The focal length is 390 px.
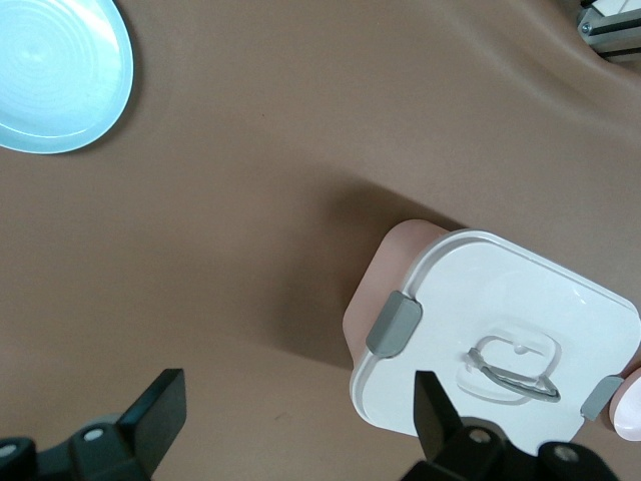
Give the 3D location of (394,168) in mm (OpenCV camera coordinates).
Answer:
(88, -95, 484)

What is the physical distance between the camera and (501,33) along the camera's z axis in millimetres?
453

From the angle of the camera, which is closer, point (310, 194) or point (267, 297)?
point (310, 194)

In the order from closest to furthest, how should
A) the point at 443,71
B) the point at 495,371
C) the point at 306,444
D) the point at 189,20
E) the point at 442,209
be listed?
the point at 189,20 → the point at 495,371 → the point at 443,71 → the point at 442,209 → the point at 306,444

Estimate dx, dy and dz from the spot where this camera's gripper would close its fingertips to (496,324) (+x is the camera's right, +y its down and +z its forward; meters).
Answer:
(0.190, 0.020, 0.238)

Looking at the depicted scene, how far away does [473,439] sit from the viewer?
10.4cm

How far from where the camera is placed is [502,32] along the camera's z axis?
45.3 cm

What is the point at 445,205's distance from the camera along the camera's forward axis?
51.6cm

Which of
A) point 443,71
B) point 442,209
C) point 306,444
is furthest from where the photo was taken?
point 306,444

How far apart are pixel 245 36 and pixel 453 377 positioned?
42.0 centimetres

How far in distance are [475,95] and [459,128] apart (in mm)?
43

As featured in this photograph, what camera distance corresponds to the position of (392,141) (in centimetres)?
47.2

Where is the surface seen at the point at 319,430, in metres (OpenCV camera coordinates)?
(-0.006, 0.288, 0.600)

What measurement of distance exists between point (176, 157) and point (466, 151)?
352 millimetres

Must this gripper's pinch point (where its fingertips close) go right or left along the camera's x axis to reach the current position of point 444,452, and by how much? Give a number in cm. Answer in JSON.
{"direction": "right", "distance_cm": 4.1}

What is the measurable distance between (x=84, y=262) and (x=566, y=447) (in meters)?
0.483

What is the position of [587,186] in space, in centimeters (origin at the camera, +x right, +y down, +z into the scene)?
(37.9, -8.3, 55.2)

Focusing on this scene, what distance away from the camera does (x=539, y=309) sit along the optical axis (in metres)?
0.407

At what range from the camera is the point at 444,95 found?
1.530 feet

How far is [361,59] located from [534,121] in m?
0.247

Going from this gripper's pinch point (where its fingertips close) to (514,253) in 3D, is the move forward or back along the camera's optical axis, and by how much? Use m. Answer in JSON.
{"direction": "forward", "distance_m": 0.211}

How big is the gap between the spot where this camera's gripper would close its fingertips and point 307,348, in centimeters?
39.0

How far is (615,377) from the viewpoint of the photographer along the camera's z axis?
1.532ft

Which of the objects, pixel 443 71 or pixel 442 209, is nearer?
pixel 443 71

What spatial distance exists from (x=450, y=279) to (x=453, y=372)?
0.112m

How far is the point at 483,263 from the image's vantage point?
37.0cm
